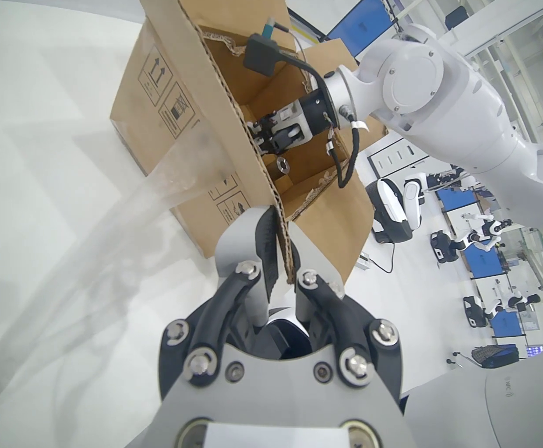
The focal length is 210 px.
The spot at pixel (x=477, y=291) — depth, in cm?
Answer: 475.8 cm, roughly.
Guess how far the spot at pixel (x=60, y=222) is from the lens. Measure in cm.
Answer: About 23.3 cm from the camera.
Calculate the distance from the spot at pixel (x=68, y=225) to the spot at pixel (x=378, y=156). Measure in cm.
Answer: Estimated: 328.3 cm.
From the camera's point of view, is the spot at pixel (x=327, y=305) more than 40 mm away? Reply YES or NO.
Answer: YES
